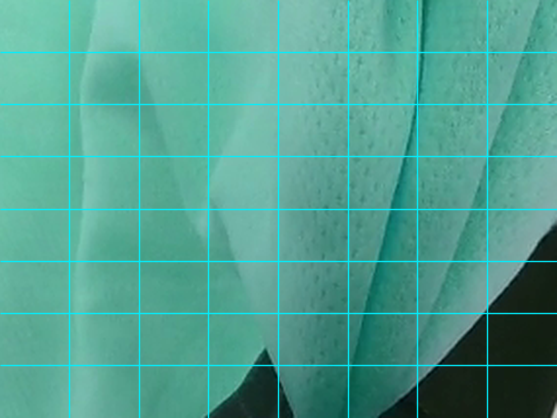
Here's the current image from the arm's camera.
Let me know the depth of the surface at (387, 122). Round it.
3 inches
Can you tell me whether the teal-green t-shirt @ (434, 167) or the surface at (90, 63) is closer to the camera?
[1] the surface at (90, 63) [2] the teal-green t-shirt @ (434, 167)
2
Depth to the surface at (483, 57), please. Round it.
3 inches
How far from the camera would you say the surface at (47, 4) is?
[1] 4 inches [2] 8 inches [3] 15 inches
2
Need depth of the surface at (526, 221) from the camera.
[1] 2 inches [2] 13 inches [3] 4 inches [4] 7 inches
3
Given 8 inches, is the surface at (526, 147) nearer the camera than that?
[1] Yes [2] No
1
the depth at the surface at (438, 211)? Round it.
4 inches
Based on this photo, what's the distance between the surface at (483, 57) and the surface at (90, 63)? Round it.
4 inches
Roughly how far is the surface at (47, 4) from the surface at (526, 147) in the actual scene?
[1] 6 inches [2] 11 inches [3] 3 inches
1
